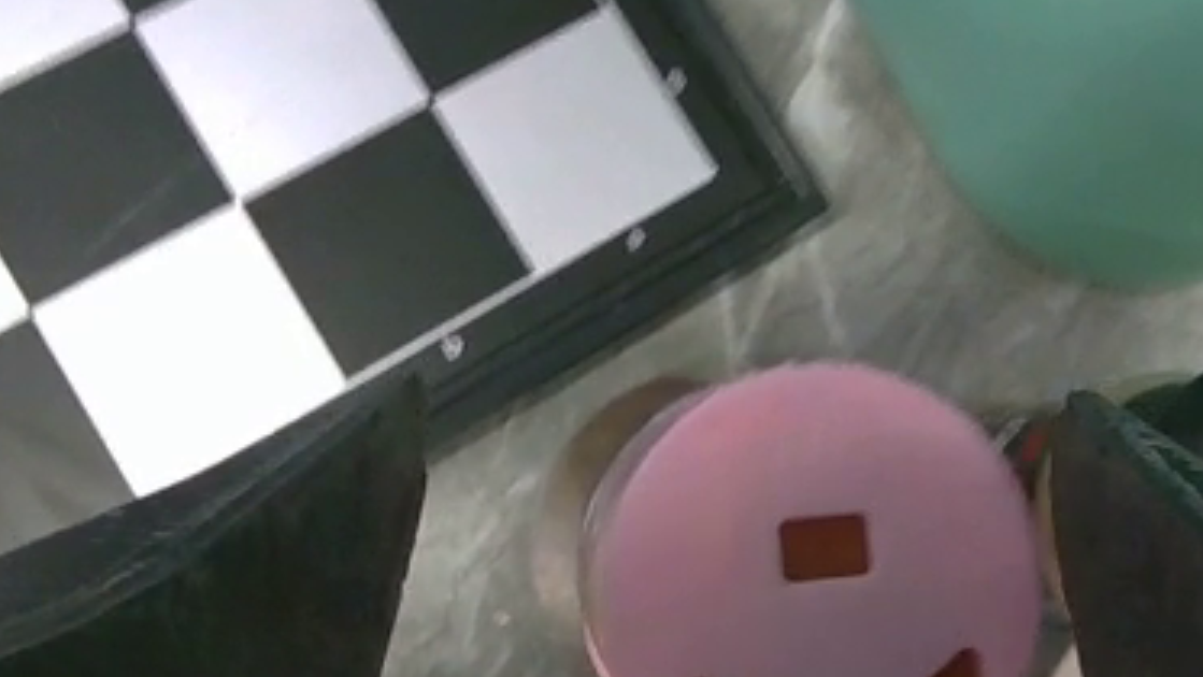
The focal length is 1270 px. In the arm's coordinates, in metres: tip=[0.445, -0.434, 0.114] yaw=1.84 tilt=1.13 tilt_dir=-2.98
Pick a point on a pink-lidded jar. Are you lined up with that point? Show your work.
Pink-lidded jar: at (807, 578)
Spot straight below the gripper: (735, 412)
Error right in the image ≈ 0.004 m
Error up in the image ≈ -0.019 m
Image right, in the arm's axes = (cos(yaw), sin(yaw)) = (cos(1.84), sin(1.84)) = (-0.266, 0.964)
Image up, in the arm's axes = (-sin(yaw), cos(yaw)) = (-0.964, -0.266)
Move = error right × image right + error up × image up = 0.004 × (-0.266, 0.964) + (-0.019) × (-0.964, -0.266) = (0.017, 0.009) m
New position = tip + move = (0.445, -0.434) + (0.017, 0.009) = (0.462, -0.425) m
Length of the move = √(0.017² + 0.009²) = 0.019 m
Lined up (within 0.02 m)? 0.019 < 0.02, so yes
